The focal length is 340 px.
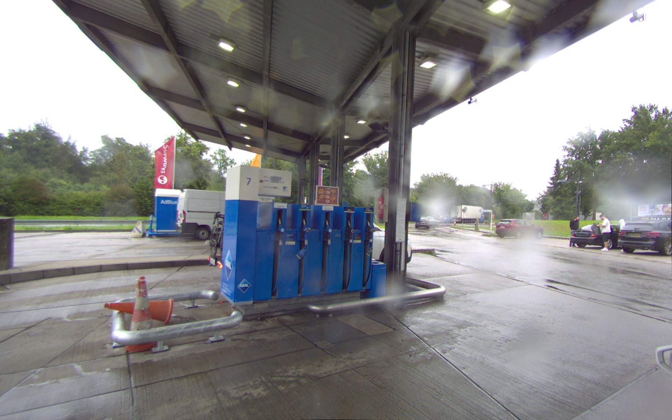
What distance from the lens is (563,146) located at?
5262cm

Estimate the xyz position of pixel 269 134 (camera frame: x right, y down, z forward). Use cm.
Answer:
(-392, -428, 1959)

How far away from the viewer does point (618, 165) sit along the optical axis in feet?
142

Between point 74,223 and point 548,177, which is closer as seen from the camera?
point 74,223

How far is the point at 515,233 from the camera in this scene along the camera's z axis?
98.1 ft

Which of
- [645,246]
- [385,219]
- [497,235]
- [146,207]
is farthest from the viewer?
[146,207]

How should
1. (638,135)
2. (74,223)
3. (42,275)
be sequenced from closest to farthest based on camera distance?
(42,275)
(74,223)
(638,135)

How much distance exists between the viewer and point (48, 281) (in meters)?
6.68

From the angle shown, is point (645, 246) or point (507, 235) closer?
point (645, 246)

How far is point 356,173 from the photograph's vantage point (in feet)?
178

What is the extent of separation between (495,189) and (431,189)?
50.8ft

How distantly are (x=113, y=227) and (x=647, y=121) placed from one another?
185ft

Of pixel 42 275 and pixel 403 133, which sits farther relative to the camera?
pixel 42 275

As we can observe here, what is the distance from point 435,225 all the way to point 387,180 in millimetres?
52586

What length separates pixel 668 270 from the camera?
33.7 feet

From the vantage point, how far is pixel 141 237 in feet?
54.3

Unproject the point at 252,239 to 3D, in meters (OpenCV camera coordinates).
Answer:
(-1.18, 0.35, 4.70)

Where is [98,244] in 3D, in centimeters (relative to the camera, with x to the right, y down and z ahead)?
(-910, 117, 1308)

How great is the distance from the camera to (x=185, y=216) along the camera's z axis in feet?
55.0

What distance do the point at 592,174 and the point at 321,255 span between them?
199 feet

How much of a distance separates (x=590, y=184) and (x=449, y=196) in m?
32.7

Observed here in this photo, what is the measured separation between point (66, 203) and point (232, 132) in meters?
27.5

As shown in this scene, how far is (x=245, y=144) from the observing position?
24.5 metres
